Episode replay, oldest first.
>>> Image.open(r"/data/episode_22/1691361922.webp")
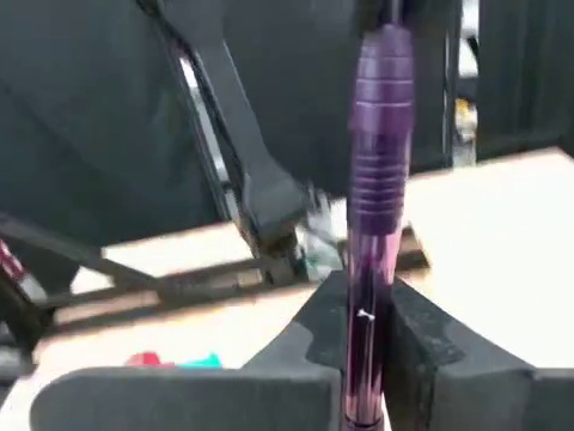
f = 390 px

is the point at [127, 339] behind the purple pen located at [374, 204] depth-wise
yes

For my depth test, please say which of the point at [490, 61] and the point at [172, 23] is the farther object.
point at [490, 61]

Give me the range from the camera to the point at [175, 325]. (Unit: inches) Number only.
21.8

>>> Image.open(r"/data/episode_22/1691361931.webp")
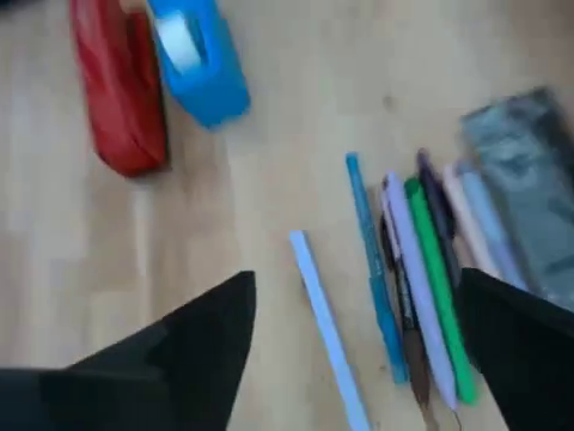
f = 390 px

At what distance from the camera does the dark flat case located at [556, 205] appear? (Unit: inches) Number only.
8.3

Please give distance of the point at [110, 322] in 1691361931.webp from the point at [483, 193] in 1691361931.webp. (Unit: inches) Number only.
11.1

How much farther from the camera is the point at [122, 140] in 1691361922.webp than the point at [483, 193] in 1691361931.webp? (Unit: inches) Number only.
40.0

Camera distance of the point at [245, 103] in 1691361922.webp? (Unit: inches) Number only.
17.4

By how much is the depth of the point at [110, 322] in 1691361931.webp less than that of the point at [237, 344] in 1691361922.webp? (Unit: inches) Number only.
7.7

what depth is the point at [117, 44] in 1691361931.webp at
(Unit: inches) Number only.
12.4

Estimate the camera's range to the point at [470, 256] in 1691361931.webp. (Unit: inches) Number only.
9.0

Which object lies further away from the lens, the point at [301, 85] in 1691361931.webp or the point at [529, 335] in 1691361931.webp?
point at [301, 85] in 1691361931.webp

